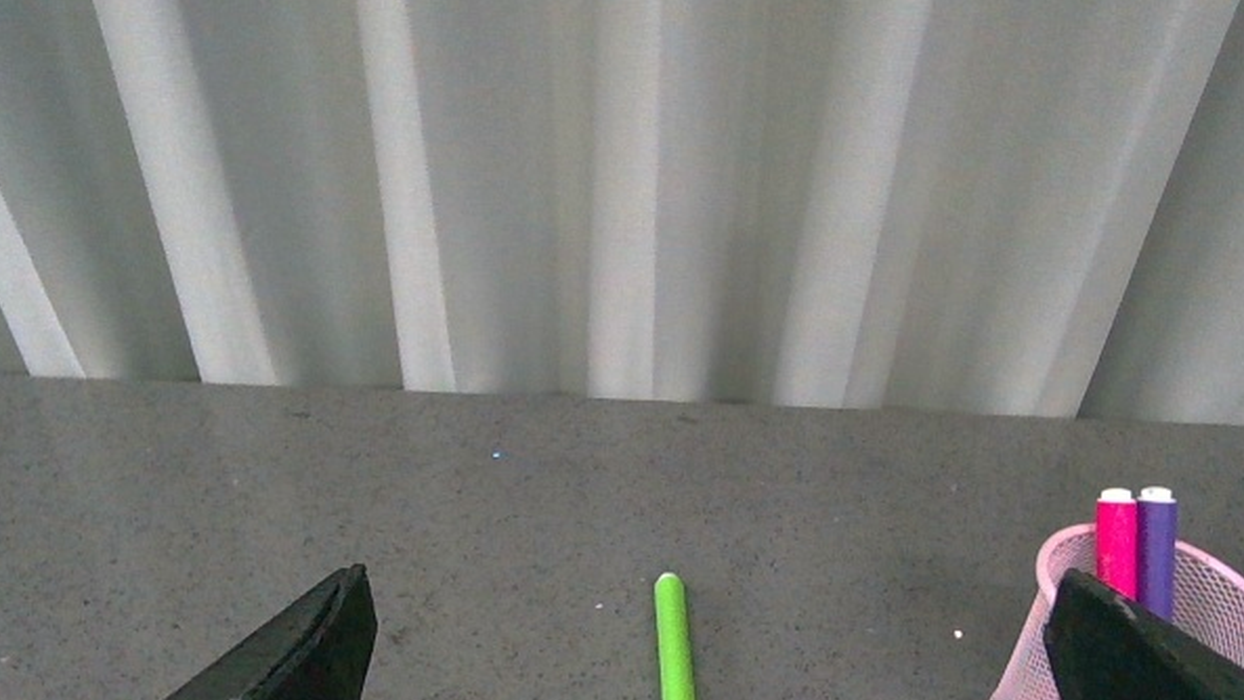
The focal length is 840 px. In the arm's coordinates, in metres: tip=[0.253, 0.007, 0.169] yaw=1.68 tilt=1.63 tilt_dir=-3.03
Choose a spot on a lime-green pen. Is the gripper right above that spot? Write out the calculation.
Lime-green pen: at (672, 608)
Going straight down, the gripper lands: below the image
Offset right in the image ≈ 0.022 m
Offset up in the image ≈ 0.276 m
Image right, in the arm's axes = (cos(yaw), sin(yaw)) = (cos(1.68), sin(1.68)) = (-0.109, 0.994)
Image up, in the arm's axes = (-sin(yaw), cos(yaw)) = (-0.994, -0.109)
Move = offset right × image right + offset up × image up = 0.022 × (-0.109, 0.994) + 0.276 × (-0.994, -0.109) = (-0.277, -0.008) m
Target = tip + move = (0.253, 0.007) + (-0.277, -0.008) = (-0.024, -0.001) m
Distance to move = √((-0.277)² + (-0.008)²) = 0.277 m
Lined up (within 0.02 m)? 0.277 ≥ 0.02, so no
